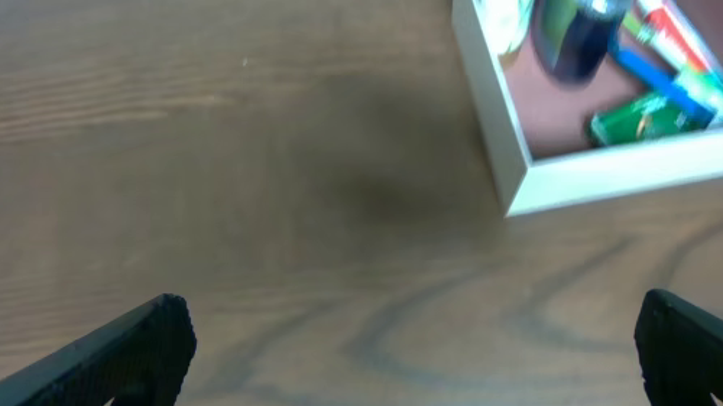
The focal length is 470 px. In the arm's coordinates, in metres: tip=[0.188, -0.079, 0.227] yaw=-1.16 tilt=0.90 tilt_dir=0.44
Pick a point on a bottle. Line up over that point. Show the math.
Bottle: at (587, 3)
Spot straight below the gripper: (415, 355)
Gap right in the image ≈ 0.116 m
Gap up in the image ≈ 0.209 m
Image right, in the arm's axes = (cos(yaw), sin(yaw)) = (cos(-1.16), sin(-1.16)) = (0.399, -0.917)
Image up, in the arm's axes = (-sin(yaw), cos(yaw)) = (0.917, 0.399)
Move = gap right * image right + gap up * image up = 0.116 * (0.399, -0.917) + 0.209 * (0.917, 0.399) = (0.238, -0.023) m
Goal = tip + move = (0.188, -0.079) + (0.238, -0.023) = (0.426, -0.102) m
Length of the move = sqrt(0.238^2 + (-0.023)^2) = 0.239 m
Lined up before moving (within 0.02 m)? 0.239 >= 0.02, so no
